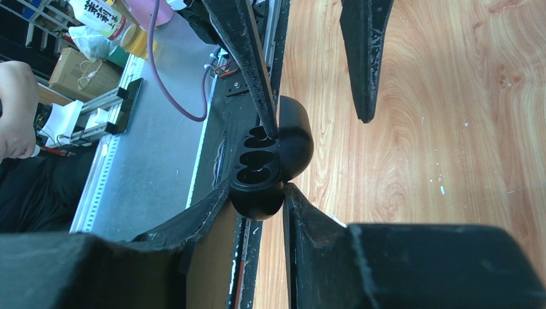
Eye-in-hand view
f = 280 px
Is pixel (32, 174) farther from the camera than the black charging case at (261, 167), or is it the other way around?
Pixel (32, 174)
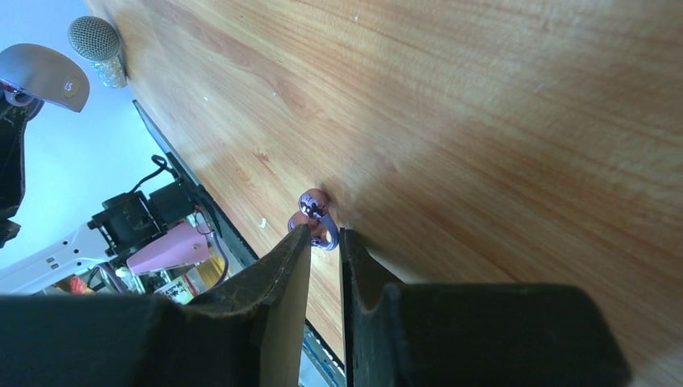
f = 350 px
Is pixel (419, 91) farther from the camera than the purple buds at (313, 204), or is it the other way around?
The purple buds at (313, 204)
